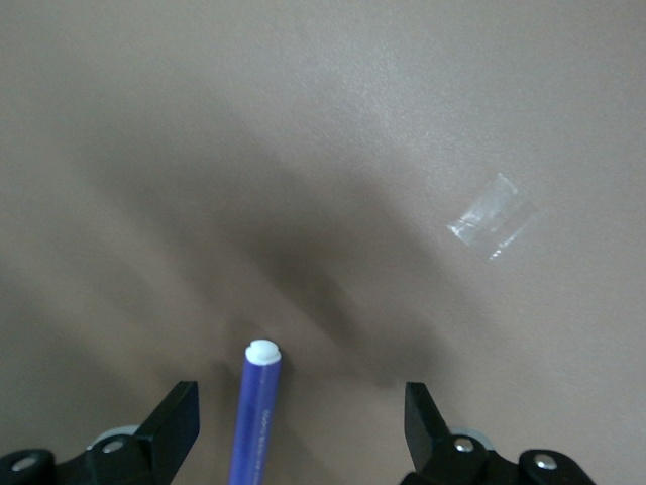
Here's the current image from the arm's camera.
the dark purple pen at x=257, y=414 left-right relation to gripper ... Left.
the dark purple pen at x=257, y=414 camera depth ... 7 inches.
